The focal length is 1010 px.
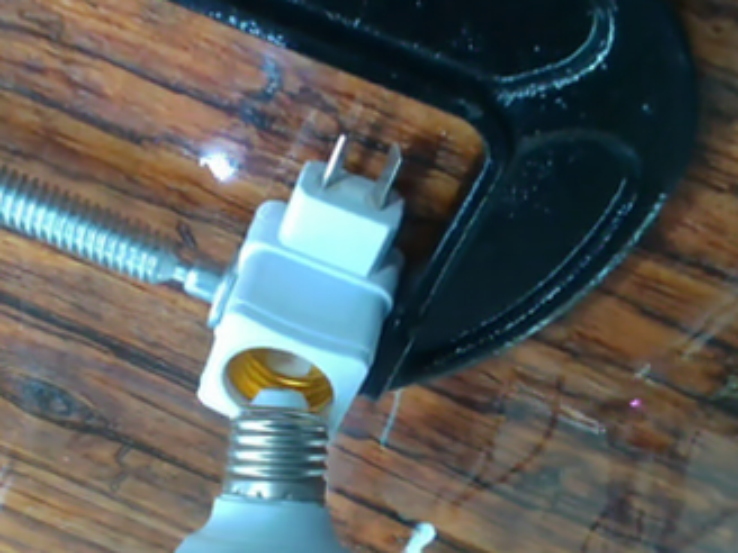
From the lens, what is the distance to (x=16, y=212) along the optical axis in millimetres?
267

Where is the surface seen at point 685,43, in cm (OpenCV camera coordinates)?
(6.2, -4.6, 20.9)

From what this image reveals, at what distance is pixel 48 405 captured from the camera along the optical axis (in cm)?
37.0

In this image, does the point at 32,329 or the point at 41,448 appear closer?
the point at 32,329

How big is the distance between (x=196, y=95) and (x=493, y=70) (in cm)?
7.9

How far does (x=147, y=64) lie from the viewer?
0.828 feet

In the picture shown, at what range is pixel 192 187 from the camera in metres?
0.279

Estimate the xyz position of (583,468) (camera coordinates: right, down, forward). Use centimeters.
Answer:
(6.8, 6.1, 32.8)

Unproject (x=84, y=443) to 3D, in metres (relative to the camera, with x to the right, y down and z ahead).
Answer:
(-0.110, 0.065, 0.383)

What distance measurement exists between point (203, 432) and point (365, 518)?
0.226 ft

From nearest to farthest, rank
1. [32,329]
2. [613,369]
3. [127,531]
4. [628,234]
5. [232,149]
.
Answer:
[628,234] < [232,149] < [613,369] < [32,329] < [127,531]

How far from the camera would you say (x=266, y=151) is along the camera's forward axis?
265 millimetres

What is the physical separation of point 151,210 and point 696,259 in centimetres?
14.6

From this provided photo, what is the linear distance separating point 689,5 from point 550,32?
0.097ft

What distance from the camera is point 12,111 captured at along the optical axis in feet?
0.891

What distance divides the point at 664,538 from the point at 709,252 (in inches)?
4.99

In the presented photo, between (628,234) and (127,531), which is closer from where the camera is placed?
(628,234)

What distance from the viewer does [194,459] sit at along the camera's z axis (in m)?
0.374

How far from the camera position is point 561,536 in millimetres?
357

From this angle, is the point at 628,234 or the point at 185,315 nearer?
the point at 628,234

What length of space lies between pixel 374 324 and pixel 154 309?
92 millimetres

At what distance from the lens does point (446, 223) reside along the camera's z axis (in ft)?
0.820

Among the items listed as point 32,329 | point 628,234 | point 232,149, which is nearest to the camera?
point 628,234
